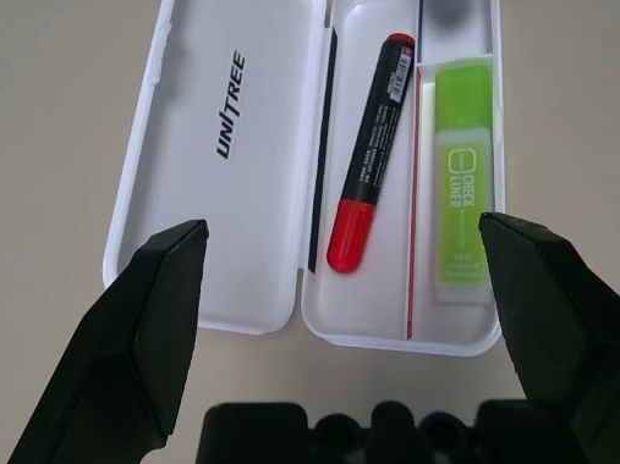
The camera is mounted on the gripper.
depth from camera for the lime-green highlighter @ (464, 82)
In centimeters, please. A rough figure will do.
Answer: It's about 23 cm away.
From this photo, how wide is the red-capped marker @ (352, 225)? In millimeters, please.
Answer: About 16 mm, judging by the image.
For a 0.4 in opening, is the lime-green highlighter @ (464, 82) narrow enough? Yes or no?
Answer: No
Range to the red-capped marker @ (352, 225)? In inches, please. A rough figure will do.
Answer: Somewhere near 9 in.
